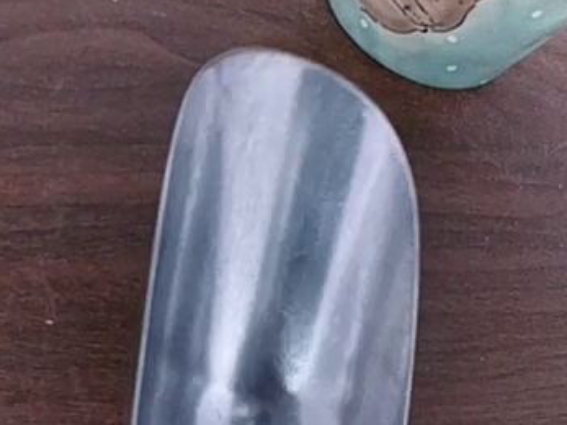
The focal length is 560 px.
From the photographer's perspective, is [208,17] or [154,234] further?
[208,17]

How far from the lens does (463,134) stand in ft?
0.571

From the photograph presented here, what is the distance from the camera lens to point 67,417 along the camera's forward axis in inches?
4.89

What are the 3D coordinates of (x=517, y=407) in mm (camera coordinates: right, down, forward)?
(72, 58, 151)

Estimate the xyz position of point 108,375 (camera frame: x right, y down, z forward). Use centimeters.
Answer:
(-4.4, 4.0, 13.0)

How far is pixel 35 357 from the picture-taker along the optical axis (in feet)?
0.416

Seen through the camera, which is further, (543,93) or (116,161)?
(543,93)

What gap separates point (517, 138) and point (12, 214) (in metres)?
0.161

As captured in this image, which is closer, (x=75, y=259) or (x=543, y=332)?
(x=75, y=259)

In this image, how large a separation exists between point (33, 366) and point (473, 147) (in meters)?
0.146

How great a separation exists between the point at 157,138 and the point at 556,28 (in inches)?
4.59

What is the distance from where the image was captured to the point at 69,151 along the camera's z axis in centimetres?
14.4

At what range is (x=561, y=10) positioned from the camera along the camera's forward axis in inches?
4.93

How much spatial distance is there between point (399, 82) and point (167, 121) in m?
0.075

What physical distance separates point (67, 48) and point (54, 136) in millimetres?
29

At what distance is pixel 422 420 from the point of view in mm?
144

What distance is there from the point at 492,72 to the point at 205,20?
92mm

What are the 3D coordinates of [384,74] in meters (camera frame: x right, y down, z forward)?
(0.033, -0.045, 0.174)

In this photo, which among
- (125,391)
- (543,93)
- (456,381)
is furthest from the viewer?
(543,93)

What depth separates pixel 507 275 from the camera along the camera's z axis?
16.3 cm

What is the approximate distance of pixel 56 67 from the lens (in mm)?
150

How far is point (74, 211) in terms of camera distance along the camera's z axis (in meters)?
0.140

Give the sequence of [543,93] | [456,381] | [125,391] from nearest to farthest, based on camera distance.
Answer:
1. [125,391]
2. [456,381]
3. [543,93]
